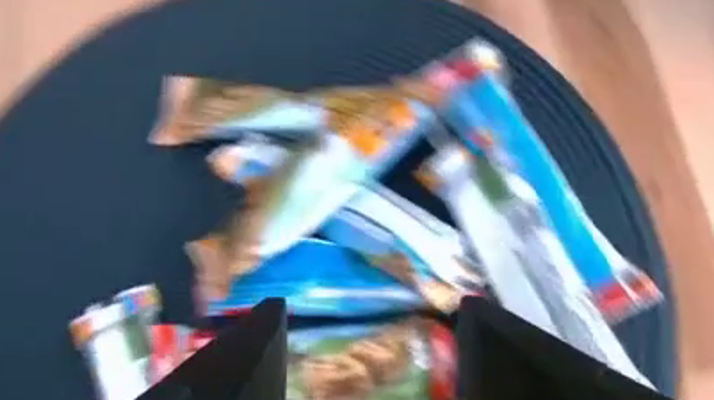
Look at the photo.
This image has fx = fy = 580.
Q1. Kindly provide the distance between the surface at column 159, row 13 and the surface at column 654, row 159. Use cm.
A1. I'd say 28.2 cm.

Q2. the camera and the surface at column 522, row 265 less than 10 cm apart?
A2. No

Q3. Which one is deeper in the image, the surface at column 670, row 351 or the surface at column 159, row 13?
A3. Probably the surface at column 159, row 13.

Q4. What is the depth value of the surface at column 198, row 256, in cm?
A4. Approximately 26.7 cm.

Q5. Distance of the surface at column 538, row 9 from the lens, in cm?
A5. About 31.5 cm.

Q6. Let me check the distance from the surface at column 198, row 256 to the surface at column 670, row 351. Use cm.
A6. It comes to 20.8 cm.

